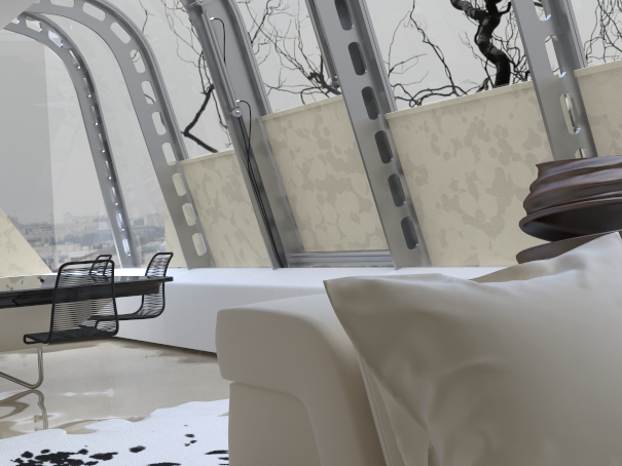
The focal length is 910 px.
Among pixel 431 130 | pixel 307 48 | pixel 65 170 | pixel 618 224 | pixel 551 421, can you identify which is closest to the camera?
pixel 551 421

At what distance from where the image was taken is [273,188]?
7133 millimetres

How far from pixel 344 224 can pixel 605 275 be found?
509 centimetres

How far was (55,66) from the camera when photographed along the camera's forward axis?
942 cm

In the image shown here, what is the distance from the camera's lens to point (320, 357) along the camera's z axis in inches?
67.6

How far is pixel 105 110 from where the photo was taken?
31.4ft

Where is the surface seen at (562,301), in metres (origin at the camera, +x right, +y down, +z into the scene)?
(0.41, 0.11, 1.49)

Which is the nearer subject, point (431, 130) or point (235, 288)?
point (431, 130)

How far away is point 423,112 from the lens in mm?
5569

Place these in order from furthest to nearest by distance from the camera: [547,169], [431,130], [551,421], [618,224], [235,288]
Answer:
1. [235,288]
2. [431,130]
3. [618,224]
4. [547,169]
5. [551,421]

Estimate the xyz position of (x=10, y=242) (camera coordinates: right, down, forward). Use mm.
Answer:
(-3202, 103, 9736)

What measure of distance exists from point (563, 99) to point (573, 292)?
3.38m

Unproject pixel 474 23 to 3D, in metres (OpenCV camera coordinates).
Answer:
(0.92, -1.18, 5.09)

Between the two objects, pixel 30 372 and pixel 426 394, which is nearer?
pixel 426 394

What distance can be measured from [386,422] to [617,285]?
0.46 metres

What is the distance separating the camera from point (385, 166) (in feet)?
19.3

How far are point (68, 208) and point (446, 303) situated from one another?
29.2 feet

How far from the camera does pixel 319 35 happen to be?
5774 millimetres

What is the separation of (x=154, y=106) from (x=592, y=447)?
24.3ft

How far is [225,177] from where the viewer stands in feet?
25.7

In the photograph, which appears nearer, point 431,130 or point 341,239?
point 431,130

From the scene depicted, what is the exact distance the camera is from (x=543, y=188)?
3.64m

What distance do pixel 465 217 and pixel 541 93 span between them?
4.15 feet
